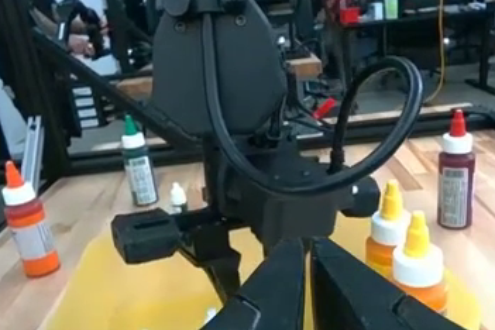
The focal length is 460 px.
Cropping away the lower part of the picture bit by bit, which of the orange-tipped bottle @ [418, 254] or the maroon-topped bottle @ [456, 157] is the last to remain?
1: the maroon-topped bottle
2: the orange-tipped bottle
1: the maroon-topped bottle
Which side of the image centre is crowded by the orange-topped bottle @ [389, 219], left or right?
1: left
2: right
2: right
